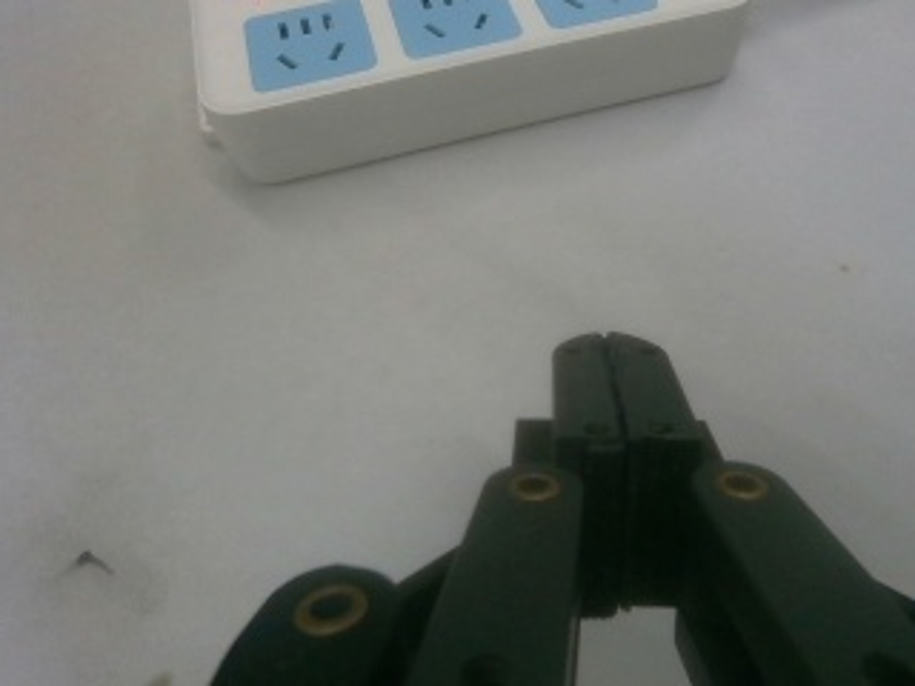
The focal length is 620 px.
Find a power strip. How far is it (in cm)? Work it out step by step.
Position in the image: (344, 81)
Endpoints: (198, 91), (661, 91)
Size in pixels = 661 - 198 = 463 px
Actual size ≈ 13.7 cm
Depth = focal length * actual size / size in pixels = 620 * 13.7 / 463 = 18.3 cm
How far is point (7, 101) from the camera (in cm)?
20.6
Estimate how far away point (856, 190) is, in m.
0.19
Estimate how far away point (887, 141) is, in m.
0.20
